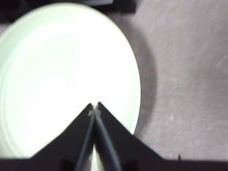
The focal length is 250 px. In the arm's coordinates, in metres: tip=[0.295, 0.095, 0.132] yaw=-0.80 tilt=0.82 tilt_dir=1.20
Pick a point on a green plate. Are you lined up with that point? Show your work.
Green plate: at (56, 78)
Going straight down, the gripper lands at: (146, 129)
Gap right in the picture ≈ -0.098 m
Gap up in the picture ≈ 0.059 m
Picture right, in the arm's axes = (cos(yaw), sin(yaw)) = (cos(-0.80), sin(-0.80)) = (0.697, -0.717)
Picture up, in the arm's axes = (-sin(yaw), cos(yaw)) = (0.717, 0.697)
Move = gap right · picture right + gap up · picture up = -0.098 · (0.697, -0.717) + 0.059 · (0.717, 0.697) = (-0.026, 0.111) m
New position = tip + move = (0.295, 0.095) + (-0.026, 0.111) = (0.269, 0.206) m
Distance to move = √((-0.026)² + 0.111²) = 0.114 m
Lined up (within 0.02 m)? 0.114 ≥ 0.02, so no
